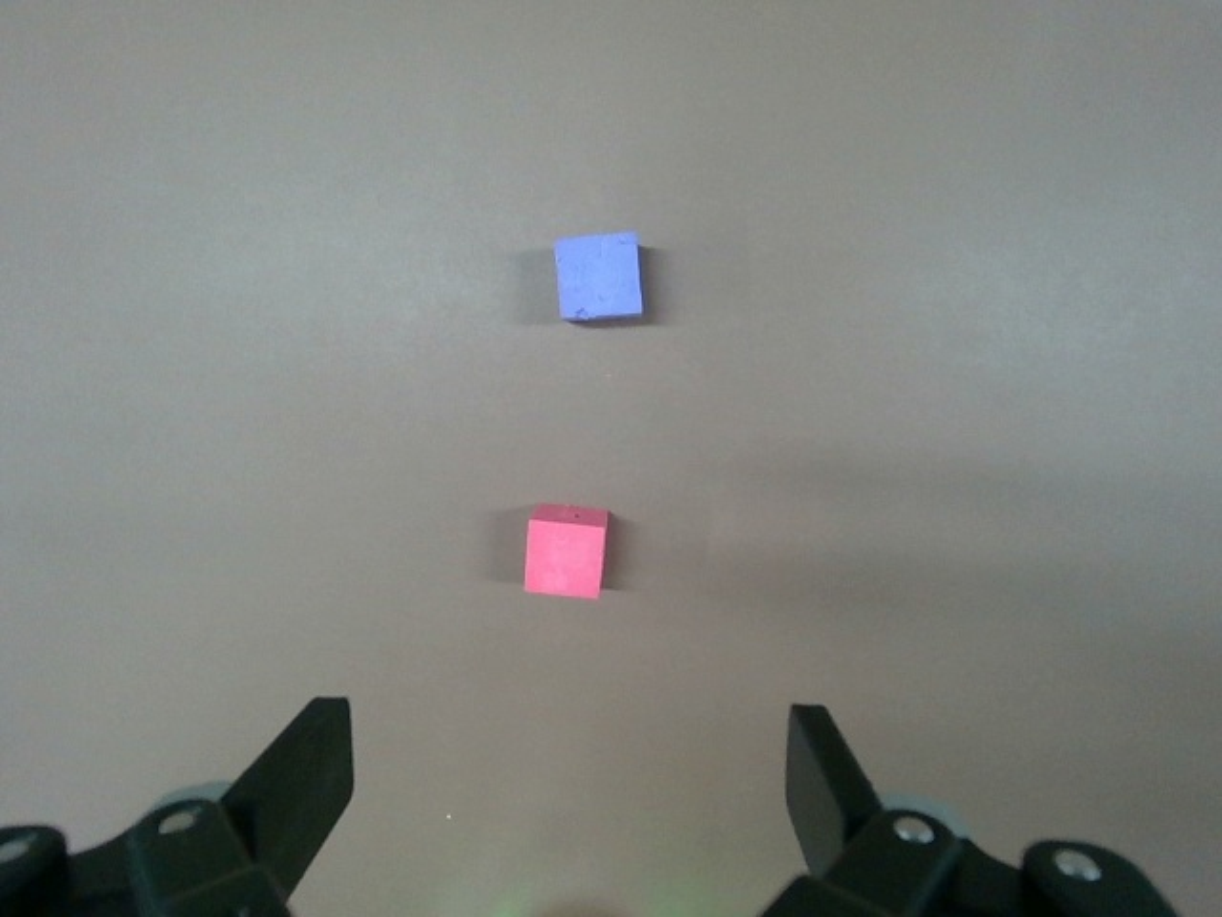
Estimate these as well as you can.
Measured across, the red-pink cube near (566, 535) comes to 6.0 centimetres.
The purple-blue cube near (596, 266) is roughly 6.0 centimetres across.
From where the picture was taken, the purple-blue cube near (596, 266) is about 54.9 centimetres away.
The camera is separated from the red-pink cube near (566, 535) by 58.0 centimetres.
